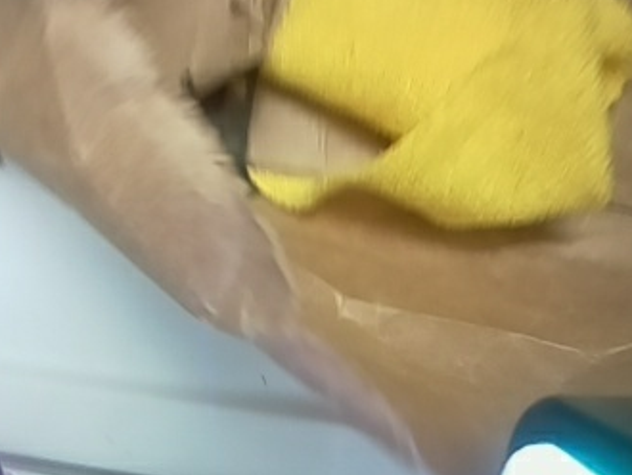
Question: What's the range from the camera to the surface at (45, 426)?
Answer: The surface at (45, 426) sits about 19.0 centimetres away.

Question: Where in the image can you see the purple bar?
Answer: I can't tell, because I don't see any purple bar.

Question: Estimate the distance from the camera to the surface at (225, 418).
Answer: Roughly 19.5 centimetres from the viewpoint.

Question: Give the pixel coordinates of a yellow cloth.
Answer: (468, 62)

